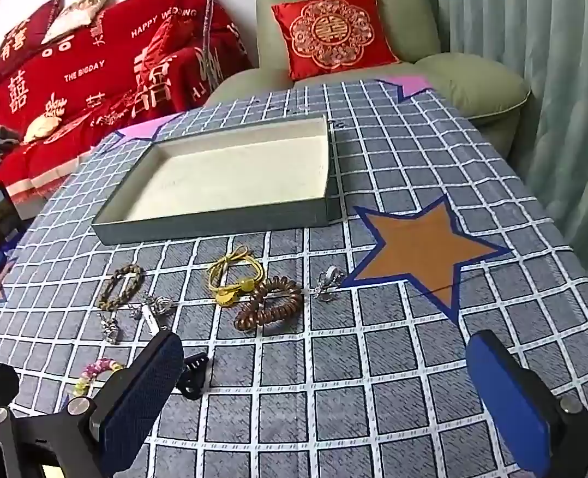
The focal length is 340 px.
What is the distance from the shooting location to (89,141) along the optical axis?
45.24 inches

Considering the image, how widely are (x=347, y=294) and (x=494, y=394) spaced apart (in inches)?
7.67

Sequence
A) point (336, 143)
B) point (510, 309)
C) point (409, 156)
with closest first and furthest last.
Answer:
point (510, 309)
point (409, 156)
point (336, 143)

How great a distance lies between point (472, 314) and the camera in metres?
0.232

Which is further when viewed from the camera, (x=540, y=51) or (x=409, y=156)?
(x=540, y=51)

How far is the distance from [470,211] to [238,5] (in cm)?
178.6

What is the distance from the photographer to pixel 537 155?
76.4 cm

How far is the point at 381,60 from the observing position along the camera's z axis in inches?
41.92

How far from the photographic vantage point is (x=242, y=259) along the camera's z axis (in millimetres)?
322

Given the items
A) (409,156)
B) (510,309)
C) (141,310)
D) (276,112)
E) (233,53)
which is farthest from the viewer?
(233,53)

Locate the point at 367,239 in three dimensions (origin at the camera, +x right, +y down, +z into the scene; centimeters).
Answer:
(6.9, 0.1, 31.2)

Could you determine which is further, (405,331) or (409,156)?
(409,156)

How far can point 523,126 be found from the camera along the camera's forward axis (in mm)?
820

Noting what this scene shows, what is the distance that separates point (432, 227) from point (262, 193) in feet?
0.646

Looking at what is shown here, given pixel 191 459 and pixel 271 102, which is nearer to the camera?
pixel 191 459

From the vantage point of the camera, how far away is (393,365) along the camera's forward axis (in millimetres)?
217

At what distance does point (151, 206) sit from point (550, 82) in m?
0.969

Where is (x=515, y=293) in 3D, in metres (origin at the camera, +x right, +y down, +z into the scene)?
(0.185, 0.046, 0.234)

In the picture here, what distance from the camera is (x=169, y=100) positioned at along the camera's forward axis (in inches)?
41.48

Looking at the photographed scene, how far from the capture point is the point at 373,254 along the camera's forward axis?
0.978 ft

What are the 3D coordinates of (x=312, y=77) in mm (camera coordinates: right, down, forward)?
(57, -575, 1101)

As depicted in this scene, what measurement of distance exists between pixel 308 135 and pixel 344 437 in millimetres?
410

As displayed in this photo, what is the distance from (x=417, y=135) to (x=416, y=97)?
15.8cm
